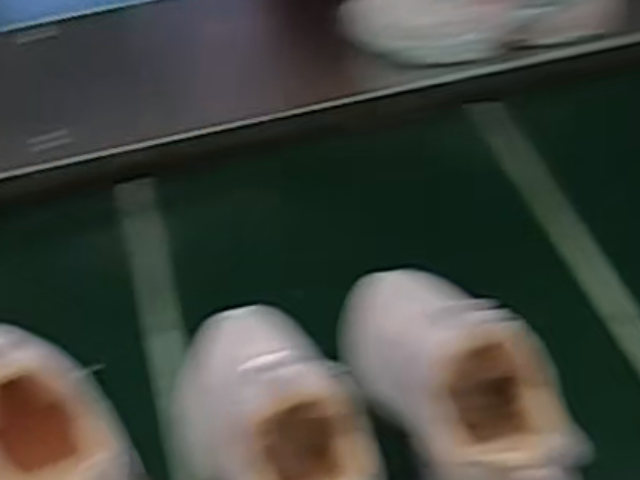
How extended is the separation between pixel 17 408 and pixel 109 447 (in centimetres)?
5.8

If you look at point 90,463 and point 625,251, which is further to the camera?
point 625,251

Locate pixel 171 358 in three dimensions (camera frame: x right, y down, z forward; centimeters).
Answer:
(-10.5, 8.4, 68.0)

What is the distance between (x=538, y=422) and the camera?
552 mm

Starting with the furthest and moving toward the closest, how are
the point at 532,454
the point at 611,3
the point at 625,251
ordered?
the point at 625,251, the point at 611,3, the point at 532,454

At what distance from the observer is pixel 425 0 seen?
0.877m

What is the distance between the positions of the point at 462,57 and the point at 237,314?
0.341 meters

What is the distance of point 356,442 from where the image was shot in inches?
21.41

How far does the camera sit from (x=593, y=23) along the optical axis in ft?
2.826

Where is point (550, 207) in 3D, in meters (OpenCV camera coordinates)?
(0.176, -0.024, 0.748)

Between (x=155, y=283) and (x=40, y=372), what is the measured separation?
16.8 centimetres

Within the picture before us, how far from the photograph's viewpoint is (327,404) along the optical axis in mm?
538

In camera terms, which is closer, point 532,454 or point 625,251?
point 532,454

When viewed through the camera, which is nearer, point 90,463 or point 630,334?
point 90,463

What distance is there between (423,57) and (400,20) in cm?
4.9

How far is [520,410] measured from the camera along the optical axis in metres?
0.556

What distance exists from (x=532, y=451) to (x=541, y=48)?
1.535ft

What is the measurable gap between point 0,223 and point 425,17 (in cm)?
48.3

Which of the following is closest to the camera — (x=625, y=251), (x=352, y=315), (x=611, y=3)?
(x=352, y=315)

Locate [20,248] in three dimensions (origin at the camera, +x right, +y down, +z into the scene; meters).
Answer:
(-0.321, 0.009, 1.031)

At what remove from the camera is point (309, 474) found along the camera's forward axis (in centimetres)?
53.5

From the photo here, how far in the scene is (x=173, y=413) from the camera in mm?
643

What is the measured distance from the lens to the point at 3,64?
2.504 meters
